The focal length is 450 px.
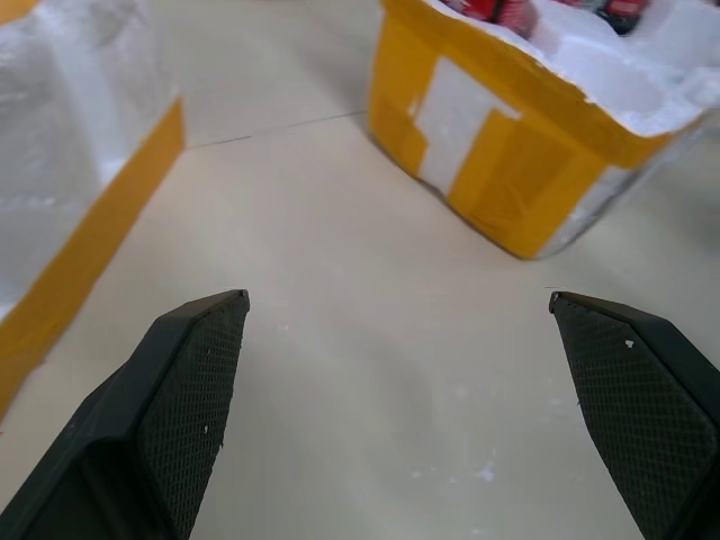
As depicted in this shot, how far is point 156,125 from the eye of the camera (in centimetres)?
22.7

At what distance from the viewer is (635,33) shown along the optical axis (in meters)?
0.269

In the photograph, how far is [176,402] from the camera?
2.58 inches

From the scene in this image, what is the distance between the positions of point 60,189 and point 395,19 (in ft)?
0.622

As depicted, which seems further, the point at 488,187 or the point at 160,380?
the point at 488,187

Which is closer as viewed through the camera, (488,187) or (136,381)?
(136,381)

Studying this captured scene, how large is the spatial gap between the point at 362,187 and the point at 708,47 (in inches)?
8.16

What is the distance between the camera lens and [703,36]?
0.240m

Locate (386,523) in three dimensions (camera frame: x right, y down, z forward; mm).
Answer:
(11, 96, 166)

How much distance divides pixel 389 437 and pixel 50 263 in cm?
15.3

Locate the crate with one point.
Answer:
(506, 169)

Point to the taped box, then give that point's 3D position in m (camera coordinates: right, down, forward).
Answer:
(79, 191), at (-0.114, -0.032, 0.180)

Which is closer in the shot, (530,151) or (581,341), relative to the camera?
(581,341)

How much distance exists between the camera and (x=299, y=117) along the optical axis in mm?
323

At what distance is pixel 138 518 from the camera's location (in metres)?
0.060

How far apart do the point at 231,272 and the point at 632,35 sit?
0.276m

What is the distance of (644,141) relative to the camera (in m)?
0.183

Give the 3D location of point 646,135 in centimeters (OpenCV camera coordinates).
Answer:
(12.0, -5.6, 18.1)

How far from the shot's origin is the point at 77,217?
182 millimetres
